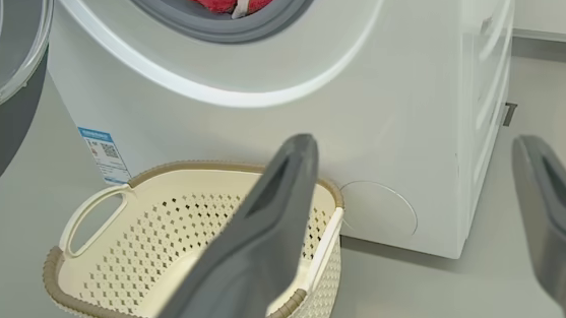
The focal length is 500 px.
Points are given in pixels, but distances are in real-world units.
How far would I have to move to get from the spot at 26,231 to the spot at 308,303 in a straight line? 0.576 m.
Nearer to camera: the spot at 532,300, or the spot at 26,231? The spot at 532,300.
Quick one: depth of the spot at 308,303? 0.505 m.
